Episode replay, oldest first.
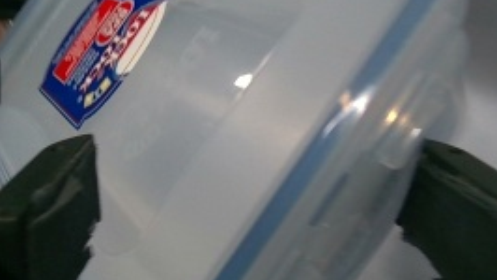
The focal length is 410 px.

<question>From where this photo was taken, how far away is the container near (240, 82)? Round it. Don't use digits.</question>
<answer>Nine centimetres</answer>
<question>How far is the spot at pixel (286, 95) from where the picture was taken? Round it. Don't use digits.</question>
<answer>Nine centimetres</answer>
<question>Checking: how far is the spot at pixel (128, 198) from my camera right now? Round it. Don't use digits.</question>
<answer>Nine centimetres</answer>
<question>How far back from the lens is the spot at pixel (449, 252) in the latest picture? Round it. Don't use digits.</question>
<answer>Eight centimetres</answer>
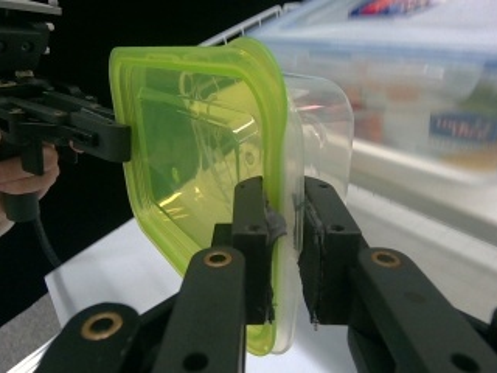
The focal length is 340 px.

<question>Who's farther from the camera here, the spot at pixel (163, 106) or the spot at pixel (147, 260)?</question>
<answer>The spot at pixel (147, 260)</answer>
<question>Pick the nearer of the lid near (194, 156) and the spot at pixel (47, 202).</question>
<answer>The lid near (194, 156)</answer>
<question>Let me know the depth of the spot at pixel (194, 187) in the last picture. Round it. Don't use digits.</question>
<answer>Nineteen centimetres</answer>
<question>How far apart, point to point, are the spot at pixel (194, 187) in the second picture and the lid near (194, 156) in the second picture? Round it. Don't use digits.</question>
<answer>Two centimetres</answer>
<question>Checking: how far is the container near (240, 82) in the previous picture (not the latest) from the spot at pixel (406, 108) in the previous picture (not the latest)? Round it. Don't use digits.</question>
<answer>Four centimetres</answer>
